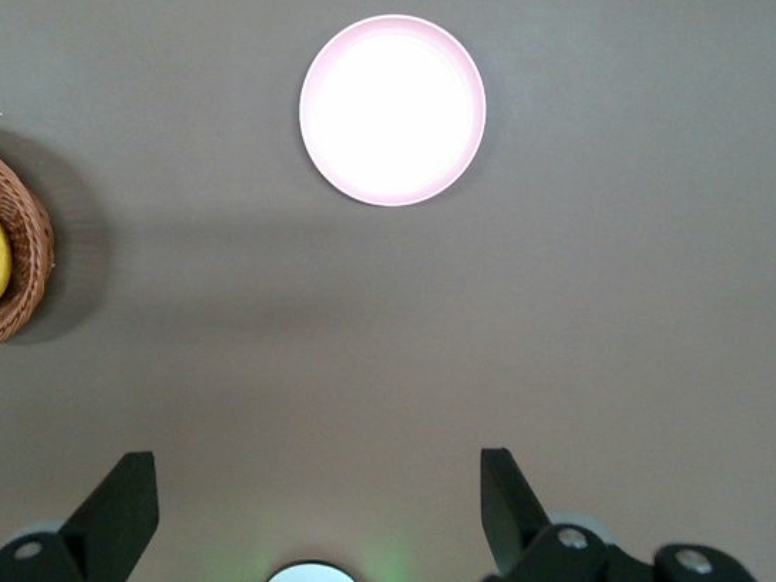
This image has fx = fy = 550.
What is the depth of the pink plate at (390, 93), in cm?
57.0
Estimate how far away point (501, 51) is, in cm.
58.6
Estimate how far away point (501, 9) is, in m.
0.577
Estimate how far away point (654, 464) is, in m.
0.685
